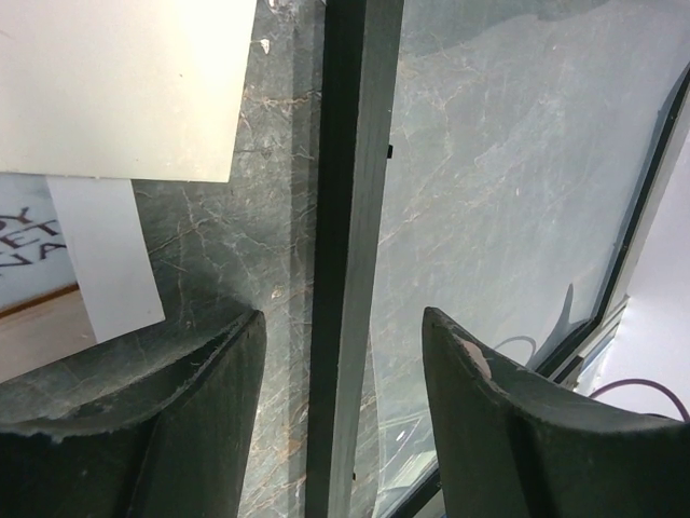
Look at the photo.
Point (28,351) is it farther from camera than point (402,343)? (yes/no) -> no
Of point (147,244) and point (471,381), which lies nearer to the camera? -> point (471,381)
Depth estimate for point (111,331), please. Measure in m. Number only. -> 0.110
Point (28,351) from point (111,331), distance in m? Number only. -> 0.017
